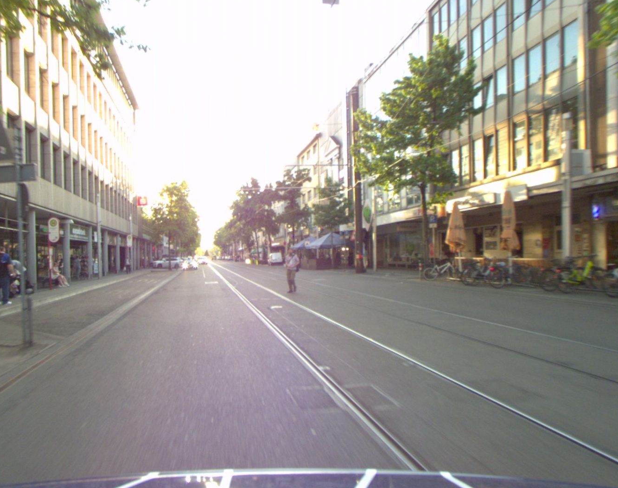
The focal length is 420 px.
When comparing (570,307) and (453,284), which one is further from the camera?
(453,284)

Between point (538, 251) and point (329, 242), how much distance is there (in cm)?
1961

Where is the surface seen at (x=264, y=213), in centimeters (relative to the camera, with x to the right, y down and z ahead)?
(-767, -459, 6513)

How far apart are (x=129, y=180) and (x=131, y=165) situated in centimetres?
198

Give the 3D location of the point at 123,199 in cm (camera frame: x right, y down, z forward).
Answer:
(-1838, -437, 3868)

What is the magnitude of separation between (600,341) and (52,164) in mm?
21770

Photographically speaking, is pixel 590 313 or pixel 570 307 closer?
pixel 590 313

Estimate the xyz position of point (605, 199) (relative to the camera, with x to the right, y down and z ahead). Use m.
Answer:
(10.67, -1.63, 18.31)

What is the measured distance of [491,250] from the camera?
2463 centimetres

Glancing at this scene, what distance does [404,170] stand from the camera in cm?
2140

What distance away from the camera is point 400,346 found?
299 inches

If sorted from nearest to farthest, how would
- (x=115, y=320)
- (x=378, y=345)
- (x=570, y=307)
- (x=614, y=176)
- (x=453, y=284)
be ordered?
(x=378, y=345)
(x=115, y=320)
(x=570, y=307)
(x=614, y=176)
(x=453, y=284)

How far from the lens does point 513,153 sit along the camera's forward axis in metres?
23.2

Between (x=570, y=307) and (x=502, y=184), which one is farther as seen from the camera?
(x=502, y=184)

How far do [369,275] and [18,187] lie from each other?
913 inches

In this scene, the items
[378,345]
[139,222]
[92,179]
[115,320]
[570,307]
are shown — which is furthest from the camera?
[139,222]

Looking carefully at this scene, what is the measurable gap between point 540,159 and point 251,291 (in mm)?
15784

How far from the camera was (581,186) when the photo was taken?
52.9 feet

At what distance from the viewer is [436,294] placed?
16300mm

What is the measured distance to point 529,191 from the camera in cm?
1825

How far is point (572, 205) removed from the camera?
15.9 m

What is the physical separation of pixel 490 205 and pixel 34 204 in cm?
2009

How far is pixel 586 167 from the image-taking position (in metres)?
18.2
